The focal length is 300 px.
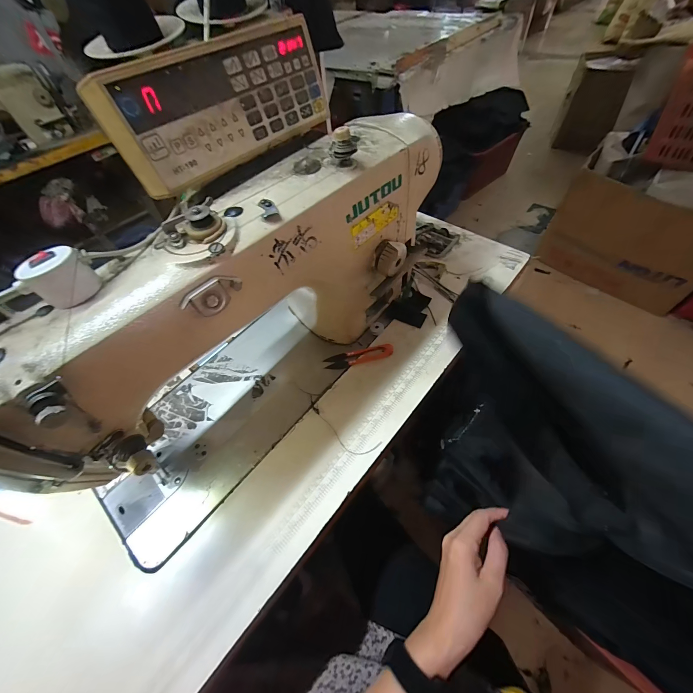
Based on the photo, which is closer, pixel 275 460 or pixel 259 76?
pixel 259 76

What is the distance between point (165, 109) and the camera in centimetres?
24.2

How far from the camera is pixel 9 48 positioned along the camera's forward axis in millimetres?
948

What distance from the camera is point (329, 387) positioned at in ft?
1.374

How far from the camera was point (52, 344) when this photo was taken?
0.635ft

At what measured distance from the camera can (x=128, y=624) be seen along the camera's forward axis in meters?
0.302

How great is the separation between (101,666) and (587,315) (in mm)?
1852

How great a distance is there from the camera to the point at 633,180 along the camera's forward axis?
1.198 metres

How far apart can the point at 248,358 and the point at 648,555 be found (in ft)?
1.436

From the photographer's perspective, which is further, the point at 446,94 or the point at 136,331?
the point at 446,94

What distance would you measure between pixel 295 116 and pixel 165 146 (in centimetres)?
14.2

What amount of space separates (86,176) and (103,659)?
1555 mm

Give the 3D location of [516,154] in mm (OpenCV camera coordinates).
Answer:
(1105, -1246, 1951)

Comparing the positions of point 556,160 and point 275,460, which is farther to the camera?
point 556,160

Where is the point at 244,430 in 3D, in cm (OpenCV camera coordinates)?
(-13.4, 11.1, 39.5)

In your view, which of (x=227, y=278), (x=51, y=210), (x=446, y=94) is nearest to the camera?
(x=227, y=278)

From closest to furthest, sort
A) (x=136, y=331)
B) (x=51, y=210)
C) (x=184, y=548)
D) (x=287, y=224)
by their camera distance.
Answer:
(x=136, y=331) < (x=287, y=224) < (x=184, y=548) < (x=51, y=210)

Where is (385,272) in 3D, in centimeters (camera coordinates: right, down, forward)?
(5.0, -9.4, 37.8)

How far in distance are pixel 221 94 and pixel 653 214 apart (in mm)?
1483

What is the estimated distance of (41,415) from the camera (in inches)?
6.87

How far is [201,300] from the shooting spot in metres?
0.226

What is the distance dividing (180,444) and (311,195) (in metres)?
0.342

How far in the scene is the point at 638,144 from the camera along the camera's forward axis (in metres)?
1.221
